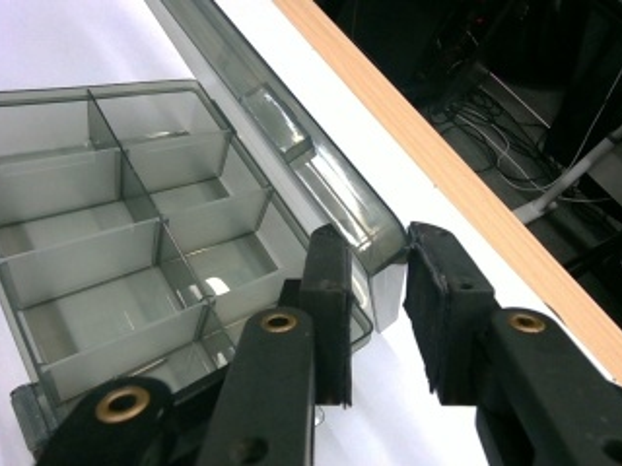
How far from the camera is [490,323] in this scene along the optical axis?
65 mm

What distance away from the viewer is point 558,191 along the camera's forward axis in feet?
4.81

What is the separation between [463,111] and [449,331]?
2.00 m

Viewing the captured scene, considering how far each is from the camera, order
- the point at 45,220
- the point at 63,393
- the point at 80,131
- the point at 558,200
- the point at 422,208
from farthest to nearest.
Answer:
the point at 558,200 > the point at 422,208 > the point at 80,131 > the point at 45,220 > the point at 63,393

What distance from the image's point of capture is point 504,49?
6.198 ft

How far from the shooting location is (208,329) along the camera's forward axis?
0.20 m

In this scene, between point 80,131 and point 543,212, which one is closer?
point 80,131

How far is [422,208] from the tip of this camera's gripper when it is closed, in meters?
0.24

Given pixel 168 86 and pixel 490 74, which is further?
pixel 490 74

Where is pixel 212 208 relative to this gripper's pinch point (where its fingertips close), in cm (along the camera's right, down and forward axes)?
(-6.8, -1.9, 11.3)

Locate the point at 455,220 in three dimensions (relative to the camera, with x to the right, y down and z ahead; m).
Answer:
(0.122, -0.011, 0.347)

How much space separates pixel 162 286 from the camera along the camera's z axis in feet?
0.75

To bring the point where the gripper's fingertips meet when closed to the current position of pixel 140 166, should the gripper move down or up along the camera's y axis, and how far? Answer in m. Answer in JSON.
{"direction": "up", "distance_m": 0.043}

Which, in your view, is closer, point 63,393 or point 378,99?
point 63,393

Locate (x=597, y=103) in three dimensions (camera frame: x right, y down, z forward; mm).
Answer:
(1151, -520, 1601)

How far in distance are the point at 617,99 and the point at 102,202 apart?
5.658 feet

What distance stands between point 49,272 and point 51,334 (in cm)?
3.0

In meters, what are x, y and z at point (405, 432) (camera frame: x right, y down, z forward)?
(0.051, 0.108, 0.224)

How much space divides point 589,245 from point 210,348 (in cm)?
178.2

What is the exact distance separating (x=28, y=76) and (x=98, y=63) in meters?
0.05

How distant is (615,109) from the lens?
140.5cm

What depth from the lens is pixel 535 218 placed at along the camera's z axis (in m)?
1.55

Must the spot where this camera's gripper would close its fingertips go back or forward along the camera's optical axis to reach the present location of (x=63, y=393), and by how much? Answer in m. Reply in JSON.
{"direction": "forward", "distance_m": 0.063}

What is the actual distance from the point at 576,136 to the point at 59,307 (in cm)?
195.7

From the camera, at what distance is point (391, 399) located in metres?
0.23

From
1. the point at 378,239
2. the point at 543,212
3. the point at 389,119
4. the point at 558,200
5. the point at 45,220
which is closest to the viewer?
the point at 378,239

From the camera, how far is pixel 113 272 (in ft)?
0.72
